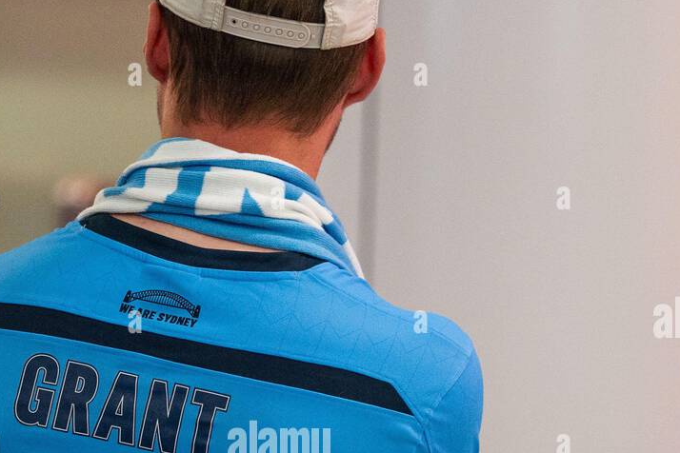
How far from the camera would you say the blue and white striped scarf near <228, 199> is? I need it in metres. Return JSON.
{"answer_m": 1.70}
